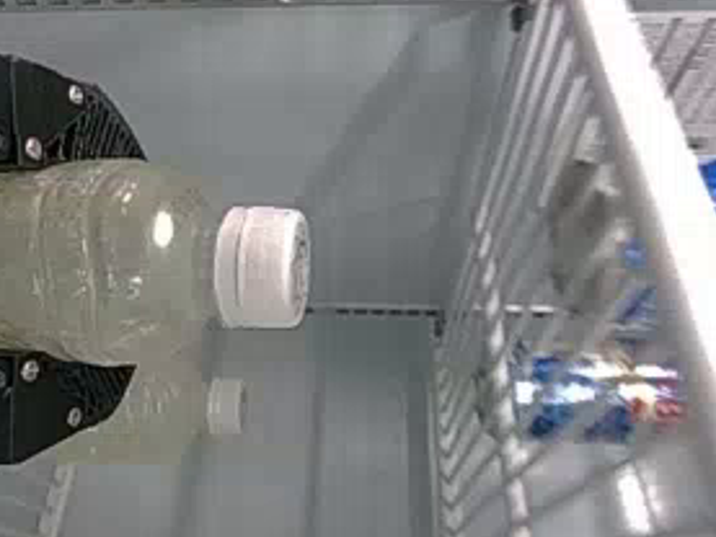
Which is closer: the surface at (x=487, y=107), the surface at (x=391, y=447)?
A. the surface at (x=391, y=447)
B. the surface at (x=487, y=107)

B.

Given the surface at (x=505, y=357) and the surface at (x=691, y=231), return the one closer to the camera.
A. the surface at (x=691, y=231)
B. the surface at (x=505, y=357)

A.

From the camera, how far is the surface at (x=60, y=205)?
A. 12.7 cm
B. 6.6 cm

A.

Where along the depth axis is the surface at (x=352, y=47), counting from the camera?
A. 53.7 cm
B. 24.9 cm

B.

I want to know how far the surface at (x=704, y=375) is from the camera.
A. 20.3 cm
B. 2.1 cm
C. 4.5 cm
D. 9.5 cm

D.

how far away is the surface at (x=505, y=357) from the surface at (x=391, y=447)
A. 13.7 cm
B. 20.9 cm

B.

